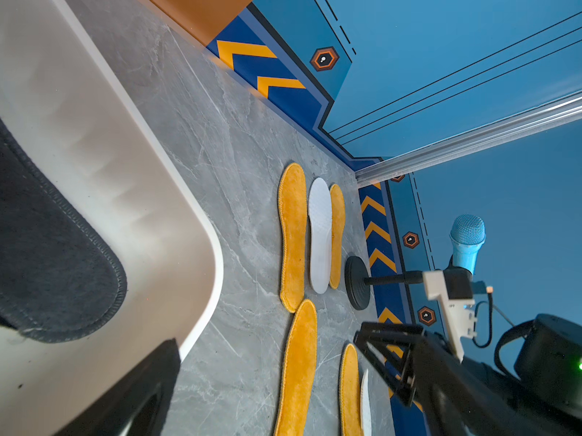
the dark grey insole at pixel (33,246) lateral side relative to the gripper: Left.
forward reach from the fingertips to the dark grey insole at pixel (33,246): 6 cm.
